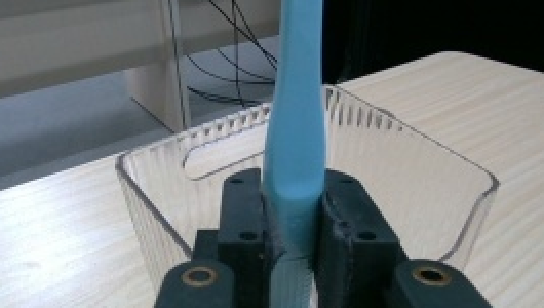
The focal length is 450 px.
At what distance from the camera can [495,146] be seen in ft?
1.293

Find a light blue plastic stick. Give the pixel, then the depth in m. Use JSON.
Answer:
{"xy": [300, 83], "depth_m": 0.086}

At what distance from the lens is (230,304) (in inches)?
2.51

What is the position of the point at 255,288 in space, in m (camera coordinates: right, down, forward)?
(-0.003, 0.024, 0.078)

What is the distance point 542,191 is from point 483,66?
0.270 meters

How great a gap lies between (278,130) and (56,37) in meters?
1.603

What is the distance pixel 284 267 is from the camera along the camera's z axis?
90 mm

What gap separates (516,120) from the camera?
436 millimetres

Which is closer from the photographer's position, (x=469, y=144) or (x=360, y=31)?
(x=469, y=144)

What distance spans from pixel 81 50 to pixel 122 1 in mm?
222

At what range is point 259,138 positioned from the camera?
20.1 centimetres

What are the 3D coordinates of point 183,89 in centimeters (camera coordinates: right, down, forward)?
(-35.1, -25.5, 176.7)

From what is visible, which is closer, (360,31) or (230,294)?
(230,294)

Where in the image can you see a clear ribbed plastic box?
[436, 163]

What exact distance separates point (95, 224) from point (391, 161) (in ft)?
0.726

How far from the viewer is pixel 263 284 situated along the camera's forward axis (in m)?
0.078

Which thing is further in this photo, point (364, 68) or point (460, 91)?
point (364, 68)

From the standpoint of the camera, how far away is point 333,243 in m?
0.082

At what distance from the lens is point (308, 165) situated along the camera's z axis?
8.9cm
